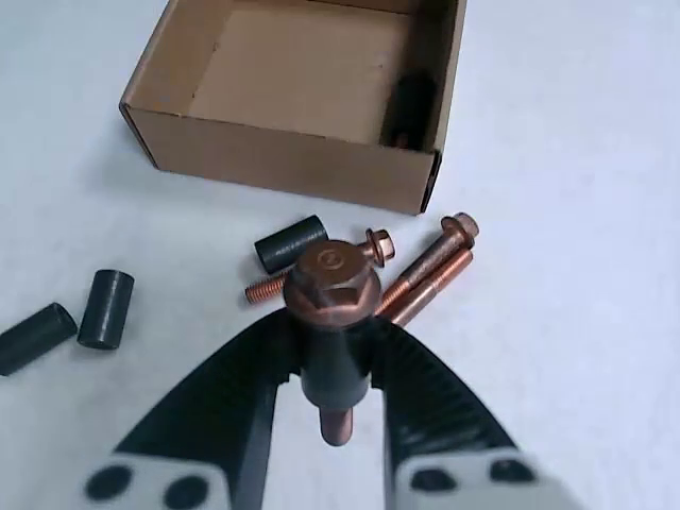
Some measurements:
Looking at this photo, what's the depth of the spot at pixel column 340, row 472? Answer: Approximately 20.4 centimetres
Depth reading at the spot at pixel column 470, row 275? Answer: Approximately 24.1 centimetres
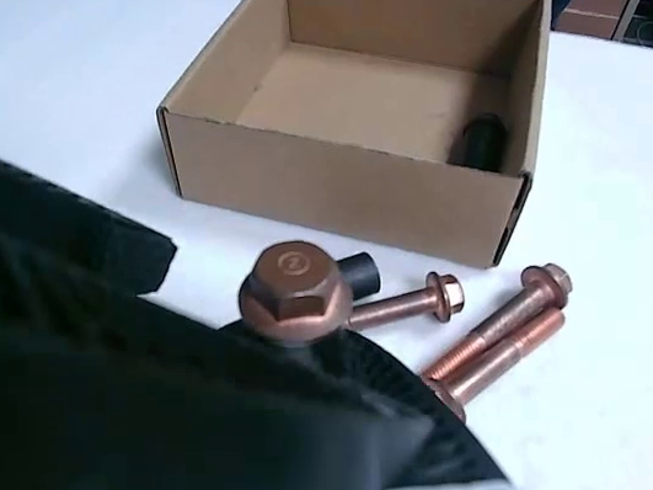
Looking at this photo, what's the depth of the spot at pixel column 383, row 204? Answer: Approximately 23.0 centimetres
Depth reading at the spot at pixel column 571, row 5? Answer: Approximately 106.0 centimetres
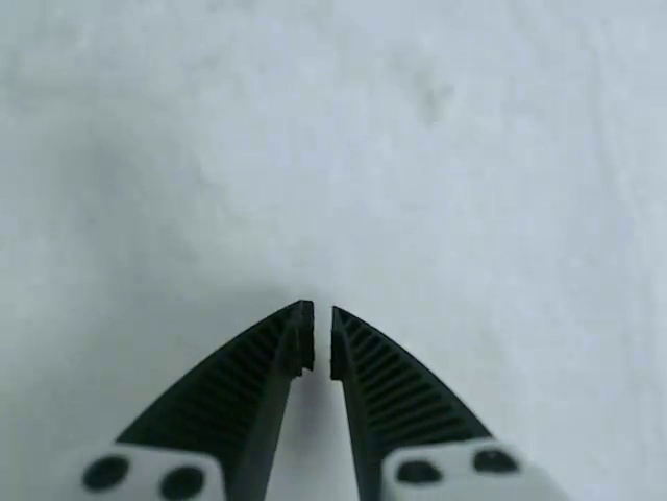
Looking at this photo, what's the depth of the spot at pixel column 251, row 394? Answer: Approximately 9.4 centimetres
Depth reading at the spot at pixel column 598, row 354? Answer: Approximately 12.9 centimetres
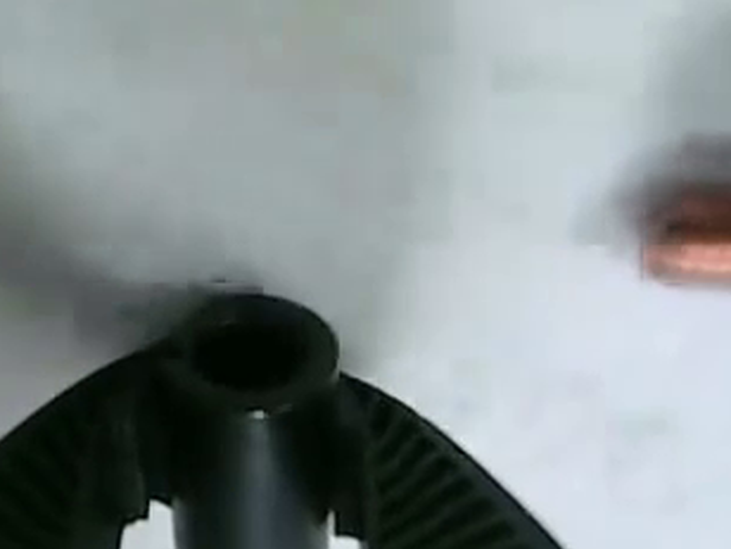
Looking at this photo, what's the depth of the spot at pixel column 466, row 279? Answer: Approximately 12.0 centimetres
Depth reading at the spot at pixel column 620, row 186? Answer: Approximately 11.3 centimetres
